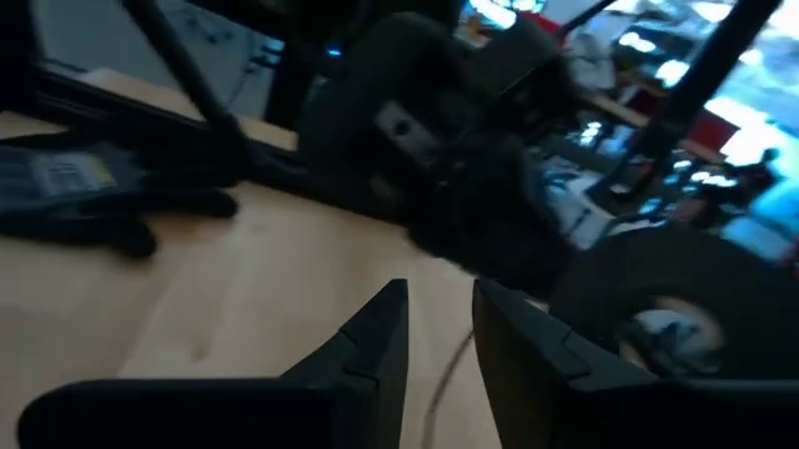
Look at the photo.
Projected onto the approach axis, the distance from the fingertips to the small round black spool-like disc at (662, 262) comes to 0.7 cm.
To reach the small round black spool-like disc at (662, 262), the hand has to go right.
